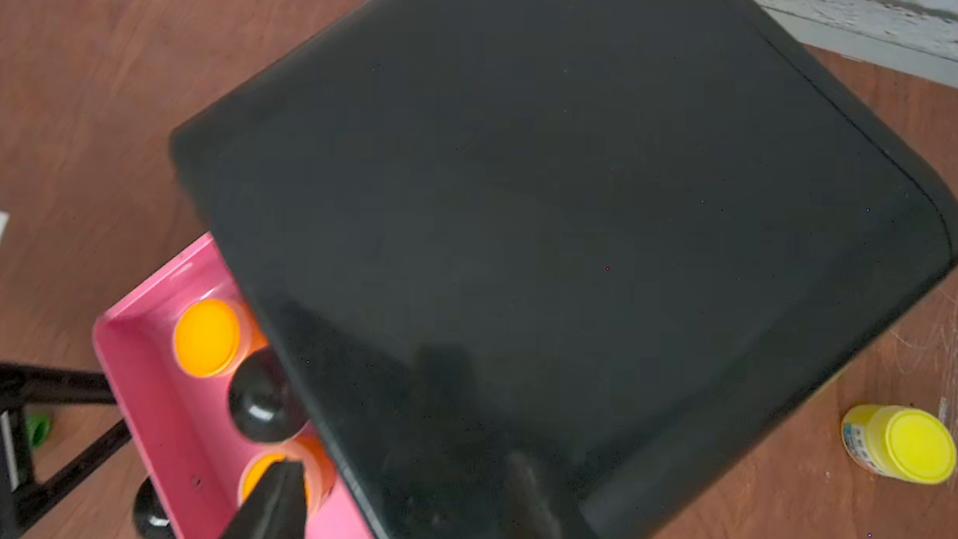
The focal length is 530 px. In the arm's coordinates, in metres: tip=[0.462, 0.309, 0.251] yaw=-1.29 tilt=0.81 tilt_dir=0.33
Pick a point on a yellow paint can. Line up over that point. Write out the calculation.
Yellow paint can: at (899, 446)
Going straight down, the gripper lands at: (427, 461)
Offset right in the picture: about 0.237 m
Offset up in the picture: about -0.006 m, after correcting for the viewing angle (in raw pixels, the point is above the landing spot)
Picture right, in the arm's axes = (cos(yaw), sin(yaw)) = (cos(-1.29), sin(-1.29)) = (0.277, -0.961)
Picture up, in the arm's axes = (-sin(yaw), cos(yaw)) = (0.961, 0.277)
Move = offset right * picture right + offset up * picture up = 0.237 * (0.277, -0.961) + (-0.006) * (0.961, 0.277) = (0.060, -0.229) m
Goal = tip + move = (0.462, 0.309) + (0.060, -0.229) = (0.522, 0.080) m
Distance to move = sqrt(0.060^2 + (-0.229)^2) = 0.237 m
Lined up already (within 0.02 m)? 0.237 >= 0.02, so no
